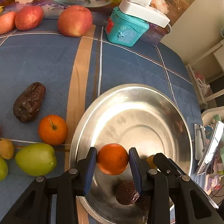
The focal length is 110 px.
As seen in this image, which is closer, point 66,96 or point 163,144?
point 66,96

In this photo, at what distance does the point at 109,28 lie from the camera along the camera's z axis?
0.699ft

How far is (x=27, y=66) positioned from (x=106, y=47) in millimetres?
161

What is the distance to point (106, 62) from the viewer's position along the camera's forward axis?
192 millimetres

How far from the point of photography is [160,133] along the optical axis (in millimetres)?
198

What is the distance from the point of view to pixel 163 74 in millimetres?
270

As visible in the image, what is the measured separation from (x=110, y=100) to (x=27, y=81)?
0.13 meters

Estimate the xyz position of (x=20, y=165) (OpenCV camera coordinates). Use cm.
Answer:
(-9.8, 5.5, 8.0)

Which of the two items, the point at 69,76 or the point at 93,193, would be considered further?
the point at 69,76

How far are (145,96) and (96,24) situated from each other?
248mm

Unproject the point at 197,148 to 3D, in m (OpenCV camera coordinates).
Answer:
(0.249, 0.100, 0.243)

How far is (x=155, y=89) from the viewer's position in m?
0.18

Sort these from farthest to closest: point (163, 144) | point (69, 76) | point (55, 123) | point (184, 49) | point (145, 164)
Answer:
point (184, 49) > point (163, 144) > point (69, 76) > point (55, 123) > point (145, 164)

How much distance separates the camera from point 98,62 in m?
0.18

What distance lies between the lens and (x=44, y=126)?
0.10 m

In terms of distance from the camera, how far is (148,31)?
0.864ft

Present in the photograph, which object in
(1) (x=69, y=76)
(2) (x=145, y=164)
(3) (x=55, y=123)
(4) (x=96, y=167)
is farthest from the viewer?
(1) (x=69, y=76)

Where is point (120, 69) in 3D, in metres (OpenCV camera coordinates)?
(0.016, -0.080, 0.200)

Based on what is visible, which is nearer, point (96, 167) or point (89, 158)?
point (89, 158)

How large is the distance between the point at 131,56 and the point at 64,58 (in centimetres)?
14.9

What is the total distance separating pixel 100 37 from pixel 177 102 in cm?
25.2

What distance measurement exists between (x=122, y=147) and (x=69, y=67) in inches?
5.52

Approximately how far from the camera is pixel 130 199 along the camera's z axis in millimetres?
110
